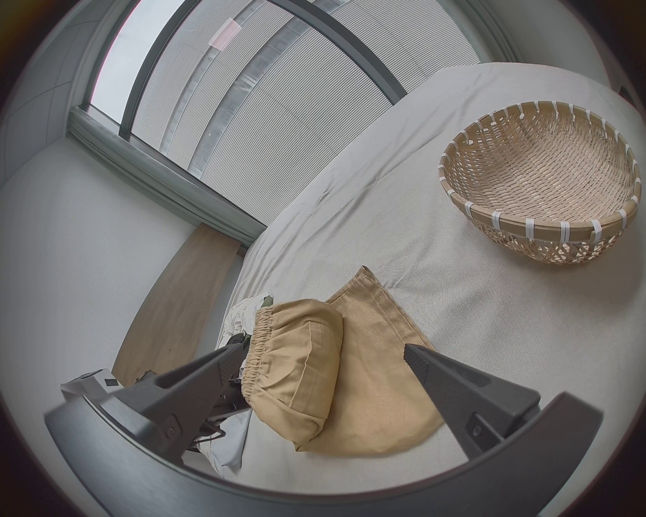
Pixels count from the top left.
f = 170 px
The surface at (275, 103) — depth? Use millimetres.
856 millimetres.
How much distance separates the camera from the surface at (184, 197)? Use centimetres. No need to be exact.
106 centimetres.
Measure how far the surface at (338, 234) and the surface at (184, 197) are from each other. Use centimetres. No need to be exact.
131 centimetres.
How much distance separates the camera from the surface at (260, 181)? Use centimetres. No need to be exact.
120 centimetres.
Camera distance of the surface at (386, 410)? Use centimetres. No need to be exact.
16 centimetres.
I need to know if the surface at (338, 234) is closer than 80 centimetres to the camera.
Yes.
